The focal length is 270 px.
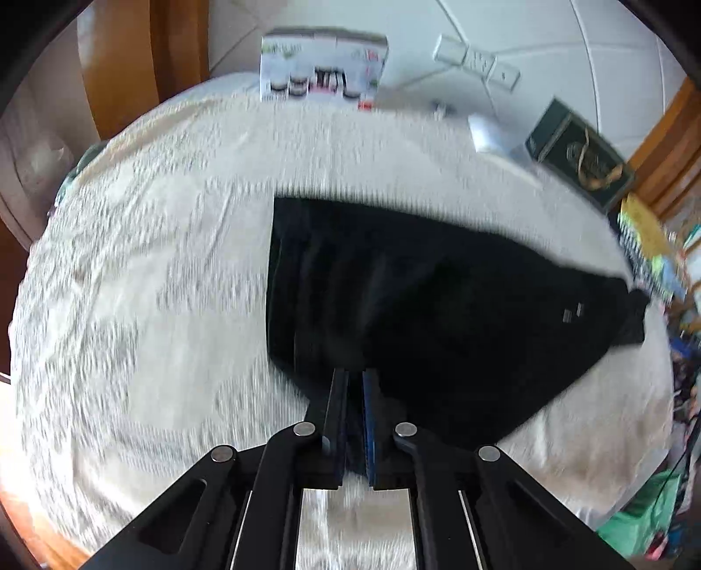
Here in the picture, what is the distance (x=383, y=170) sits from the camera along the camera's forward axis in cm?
32.1

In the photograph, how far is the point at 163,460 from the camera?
145 millimetres

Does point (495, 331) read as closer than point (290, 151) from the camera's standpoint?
Yes

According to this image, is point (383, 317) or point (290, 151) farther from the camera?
point (290, 151)

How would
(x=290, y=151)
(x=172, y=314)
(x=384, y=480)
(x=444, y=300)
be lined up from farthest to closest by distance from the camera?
(x=290, y=151), (x=444, y=300), (x=172, y=314), (x=384, y=480)

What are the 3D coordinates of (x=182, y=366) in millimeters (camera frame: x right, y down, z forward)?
(-139, 49, 182)

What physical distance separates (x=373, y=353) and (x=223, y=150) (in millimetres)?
326

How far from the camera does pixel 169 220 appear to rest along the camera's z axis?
0.23 metres

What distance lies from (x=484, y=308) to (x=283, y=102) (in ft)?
1.51

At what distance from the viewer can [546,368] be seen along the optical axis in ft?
0.80

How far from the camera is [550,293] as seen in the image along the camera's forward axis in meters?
0.29

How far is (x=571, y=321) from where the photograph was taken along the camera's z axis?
278mm

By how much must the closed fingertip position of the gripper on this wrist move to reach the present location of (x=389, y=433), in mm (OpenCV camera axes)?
(11, 6, -52)

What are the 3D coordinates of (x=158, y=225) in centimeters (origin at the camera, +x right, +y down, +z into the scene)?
(-21.5, -8.9, 22.7)

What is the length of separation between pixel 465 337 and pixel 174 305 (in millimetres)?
269

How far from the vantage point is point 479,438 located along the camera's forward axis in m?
0.20

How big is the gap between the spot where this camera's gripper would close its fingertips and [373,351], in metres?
0.09

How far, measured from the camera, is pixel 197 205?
9.71 inches

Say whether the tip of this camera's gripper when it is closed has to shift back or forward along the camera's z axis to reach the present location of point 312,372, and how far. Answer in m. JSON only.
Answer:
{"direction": "forward", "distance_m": 0.068}

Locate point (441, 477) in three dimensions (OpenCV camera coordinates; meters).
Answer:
(0.022, 0.044, 0.056)

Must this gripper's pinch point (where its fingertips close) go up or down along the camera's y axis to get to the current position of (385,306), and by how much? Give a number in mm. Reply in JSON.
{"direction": "up", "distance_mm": 34}

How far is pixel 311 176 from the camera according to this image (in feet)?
0.96

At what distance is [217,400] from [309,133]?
0.36 meters

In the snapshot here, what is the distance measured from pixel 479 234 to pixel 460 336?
14.5 cm

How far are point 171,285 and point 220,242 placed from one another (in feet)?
0.21

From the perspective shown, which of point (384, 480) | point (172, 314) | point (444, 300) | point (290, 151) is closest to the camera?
point (384, 480)

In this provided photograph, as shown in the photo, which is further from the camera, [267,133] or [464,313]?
[267,133]
